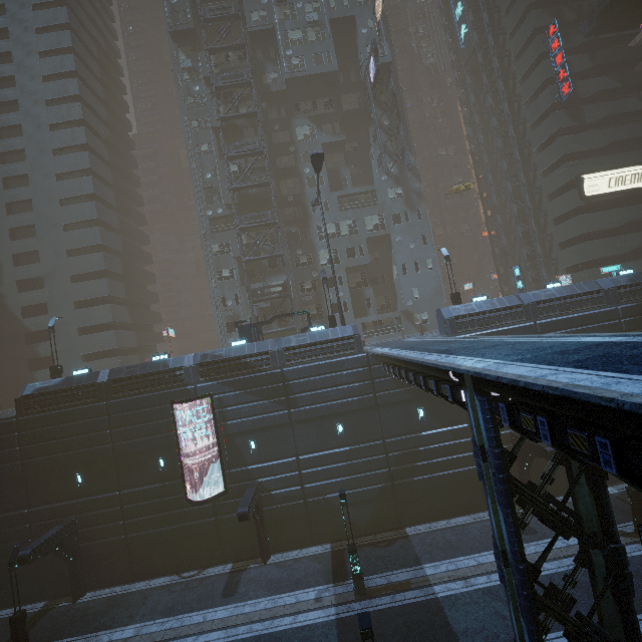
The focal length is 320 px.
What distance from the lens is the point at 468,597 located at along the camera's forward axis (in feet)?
50.6

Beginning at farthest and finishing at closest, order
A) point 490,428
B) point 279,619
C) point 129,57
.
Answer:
point 129,57, point 279,619, point 490,428

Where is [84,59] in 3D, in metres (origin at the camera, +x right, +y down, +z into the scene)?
(-29.35, -32.46, 39.88)

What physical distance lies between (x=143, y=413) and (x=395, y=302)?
97.7 feet

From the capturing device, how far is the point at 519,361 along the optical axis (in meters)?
7.52

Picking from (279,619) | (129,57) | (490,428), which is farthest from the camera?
(129,57)

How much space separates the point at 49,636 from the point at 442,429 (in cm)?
2579

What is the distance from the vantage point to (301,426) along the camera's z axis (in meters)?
21.9

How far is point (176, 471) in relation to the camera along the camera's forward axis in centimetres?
2159

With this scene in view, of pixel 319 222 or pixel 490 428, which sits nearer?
pixel 490 428

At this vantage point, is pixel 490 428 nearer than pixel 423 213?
Yes

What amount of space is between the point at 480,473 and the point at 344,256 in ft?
98.3

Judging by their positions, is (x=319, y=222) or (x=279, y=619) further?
(x=319, y=222)

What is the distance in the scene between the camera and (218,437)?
2117cm

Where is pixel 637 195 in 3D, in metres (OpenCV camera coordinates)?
(36.14, -14.38, 36.66)

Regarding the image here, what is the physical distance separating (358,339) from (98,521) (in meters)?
21.0

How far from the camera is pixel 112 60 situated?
47250mm

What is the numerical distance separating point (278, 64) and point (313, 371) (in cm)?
3611

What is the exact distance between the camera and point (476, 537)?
1942 cm

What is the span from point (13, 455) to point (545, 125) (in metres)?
58.4

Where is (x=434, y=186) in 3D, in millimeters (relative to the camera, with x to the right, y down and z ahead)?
(22234, -26348, 62688)

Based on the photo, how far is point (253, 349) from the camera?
22.6 metres

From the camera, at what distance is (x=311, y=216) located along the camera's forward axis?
122 ft
